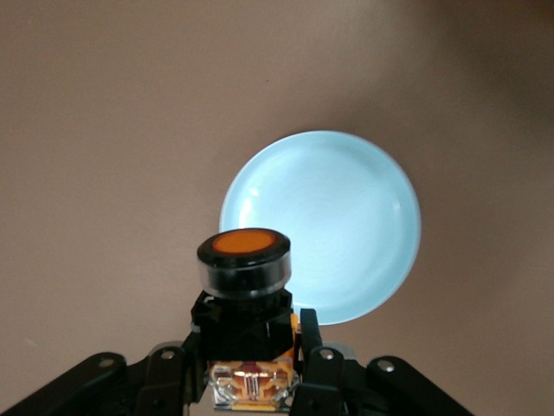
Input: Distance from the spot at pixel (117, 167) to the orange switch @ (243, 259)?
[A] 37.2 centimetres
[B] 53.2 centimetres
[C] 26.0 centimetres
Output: [C]
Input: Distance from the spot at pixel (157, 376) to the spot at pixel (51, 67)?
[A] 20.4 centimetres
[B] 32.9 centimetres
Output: [B]
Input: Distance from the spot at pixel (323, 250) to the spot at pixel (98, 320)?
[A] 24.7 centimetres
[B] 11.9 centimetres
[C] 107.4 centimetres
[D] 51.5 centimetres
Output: [A]
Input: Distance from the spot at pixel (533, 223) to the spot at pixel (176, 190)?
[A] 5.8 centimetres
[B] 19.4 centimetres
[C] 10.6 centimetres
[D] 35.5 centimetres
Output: [D]
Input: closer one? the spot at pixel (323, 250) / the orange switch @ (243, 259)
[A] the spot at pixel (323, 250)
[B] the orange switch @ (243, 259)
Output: [B]
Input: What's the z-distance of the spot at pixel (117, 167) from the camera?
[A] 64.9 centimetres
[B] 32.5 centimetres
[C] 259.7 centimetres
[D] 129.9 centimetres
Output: [B]
